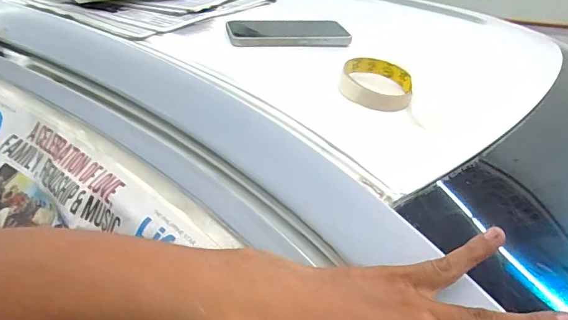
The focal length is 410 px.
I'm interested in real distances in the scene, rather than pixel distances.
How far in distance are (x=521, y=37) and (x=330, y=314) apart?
0.977 meters

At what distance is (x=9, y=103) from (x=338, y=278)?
0.454 meters

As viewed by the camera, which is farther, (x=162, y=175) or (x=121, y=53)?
(x=121, y=53)

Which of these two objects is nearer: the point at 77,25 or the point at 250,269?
the point at 250,269

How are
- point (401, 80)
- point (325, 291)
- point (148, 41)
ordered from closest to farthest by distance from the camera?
point (325, 291)
point (401, 80)
point (148, 41)

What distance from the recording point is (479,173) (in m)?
0.376

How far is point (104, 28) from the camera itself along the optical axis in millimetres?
564

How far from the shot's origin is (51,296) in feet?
0.847

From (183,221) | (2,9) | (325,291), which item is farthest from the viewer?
(2,9)

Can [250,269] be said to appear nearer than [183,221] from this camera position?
Yes

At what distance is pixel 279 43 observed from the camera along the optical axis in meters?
0.528

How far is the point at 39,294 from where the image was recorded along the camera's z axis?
0.854 feet

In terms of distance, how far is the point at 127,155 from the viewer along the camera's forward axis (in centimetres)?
39.6

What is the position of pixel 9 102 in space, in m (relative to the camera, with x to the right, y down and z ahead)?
(-0.328, -0.069, 0.495)

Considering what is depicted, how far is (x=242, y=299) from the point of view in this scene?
0.768ft

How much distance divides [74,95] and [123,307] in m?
0.291

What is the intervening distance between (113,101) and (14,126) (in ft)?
0.392

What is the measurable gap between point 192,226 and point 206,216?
0.017 meters

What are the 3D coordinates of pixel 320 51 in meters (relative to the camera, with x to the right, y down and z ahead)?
(0.050, -0.148, 0.553)

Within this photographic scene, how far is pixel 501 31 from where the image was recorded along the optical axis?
955 mm

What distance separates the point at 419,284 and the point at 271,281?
0.096 metres

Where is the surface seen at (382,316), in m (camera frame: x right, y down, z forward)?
(0.057, 0.090, 0.238)

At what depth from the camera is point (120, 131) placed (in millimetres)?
406
